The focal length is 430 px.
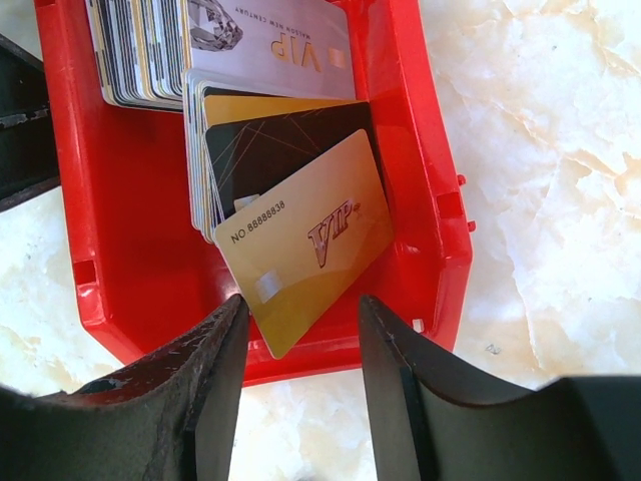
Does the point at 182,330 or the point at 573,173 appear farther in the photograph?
the point at 573,173

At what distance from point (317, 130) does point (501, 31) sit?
114 mm

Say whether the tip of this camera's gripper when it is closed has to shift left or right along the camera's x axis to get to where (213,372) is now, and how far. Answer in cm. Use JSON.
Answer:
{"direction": "left", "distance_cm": 1.7}

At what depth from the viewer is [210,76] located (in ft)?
0.465

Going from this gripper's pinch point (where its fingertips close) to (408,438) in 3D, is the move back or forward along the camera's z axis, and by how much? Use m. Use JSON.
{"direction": "back", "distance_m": 0.074}

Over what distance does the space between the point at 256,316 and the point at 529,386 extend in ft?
0.462

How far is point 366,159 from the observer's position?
0.179 m

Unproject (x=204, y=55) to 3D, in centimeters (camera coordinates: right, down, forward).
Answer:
(-3.9, -6.2, 14.4)

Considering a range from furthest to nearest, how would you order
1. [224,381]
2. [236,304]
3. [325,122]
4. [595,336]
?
[595,336], [325,122], [236,304], [224,381]

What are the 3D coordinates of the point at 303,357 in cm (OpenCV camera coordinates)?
(-0.7, 4.6, 17.0)

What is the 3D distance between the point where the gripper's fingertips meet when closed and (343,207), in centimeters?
4.1

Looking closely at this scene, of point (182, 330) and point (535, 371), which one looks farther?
point (535, 371)

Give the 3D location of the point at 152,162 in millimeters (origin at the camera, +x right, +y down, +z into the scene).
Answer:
(-66, -31, 170)

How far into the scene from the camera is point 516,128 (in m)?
0.205

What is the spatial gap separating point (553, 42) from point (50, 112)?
21.7 cm

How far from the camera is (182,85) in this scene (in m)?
0.139

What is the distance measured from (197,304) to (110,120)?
0.084m

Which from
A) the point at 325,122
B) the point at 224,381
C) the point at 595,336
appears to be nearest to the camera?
the point at 224,381

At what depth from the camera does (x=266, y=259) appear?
0.139m

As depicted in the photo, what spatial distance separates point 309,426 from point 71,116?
162 mm

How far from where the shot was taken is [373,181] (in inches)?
7.14

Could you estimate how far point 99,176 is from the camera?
0.447ft

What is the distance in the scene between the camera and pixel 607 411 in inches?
1.28

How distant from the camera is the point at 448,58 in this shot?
0.680 feet

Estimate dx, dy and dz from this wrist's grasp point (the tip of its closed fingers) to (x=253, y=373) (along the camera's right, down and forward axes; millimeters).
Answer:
(-21, 31, 22)

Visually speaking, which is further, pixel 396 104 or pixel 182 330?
pixel 182 330

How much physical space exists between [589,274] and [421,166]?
125 mm
